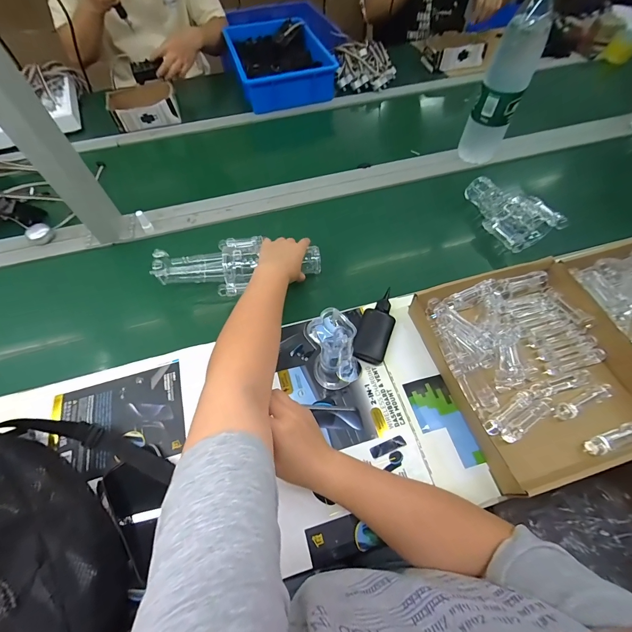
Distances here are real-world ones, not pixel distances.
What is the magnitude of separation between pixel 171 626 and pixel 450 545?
0.297 m

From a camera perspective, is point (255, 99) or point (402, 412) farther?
point (255, 99)

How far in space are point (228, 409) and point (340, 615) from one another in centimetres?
19.8

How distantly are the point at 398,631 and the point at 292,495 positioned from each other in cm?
18.7

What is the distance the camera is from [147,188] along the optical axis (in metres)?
0.919

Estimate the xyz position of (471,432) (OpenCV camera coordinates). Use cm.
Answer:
(22.7, 17.0, 45.5)

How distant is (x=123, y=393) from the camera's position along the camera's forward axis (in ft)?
1.628

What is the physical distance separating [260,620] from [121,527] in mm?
325

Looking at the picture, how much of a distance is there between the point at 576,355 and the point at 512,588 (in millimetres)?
366

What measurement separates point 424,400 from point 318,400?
6.45 inches

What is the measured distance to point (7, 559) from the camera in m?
0.329

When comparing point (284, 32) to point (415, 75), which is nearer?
point (284, 32)

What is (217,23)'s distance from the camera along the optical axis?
1019 mm

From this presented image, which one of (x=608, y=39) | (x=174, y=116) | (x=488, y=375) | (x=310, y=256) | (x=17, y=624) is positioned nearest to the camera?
(x=17, y=624)

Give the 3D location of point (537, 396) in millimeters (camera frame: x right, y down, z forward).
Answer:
(334, 121, 472)

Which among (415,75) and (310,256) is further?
(415,75)

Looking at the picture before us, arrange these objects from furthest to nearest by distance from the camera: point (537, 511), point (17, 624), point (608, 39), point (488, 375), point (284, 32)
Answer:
point (608, 39) > point (284, 32) > point (537, 511) > point (488, 375) > point (17, 624)

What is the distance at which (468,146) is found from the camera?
2.581 ft

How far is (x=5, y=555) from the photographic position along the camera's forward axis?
33.0cm

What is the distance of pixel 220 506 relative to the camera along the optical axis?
22.1cm

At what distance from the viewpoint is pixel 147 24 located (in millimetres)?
1060

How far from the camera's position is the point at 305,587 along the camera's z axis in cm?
30.9

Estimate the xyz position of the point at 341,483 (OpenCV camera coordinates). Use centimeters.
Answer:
(2.9, 19.5, 36.3)
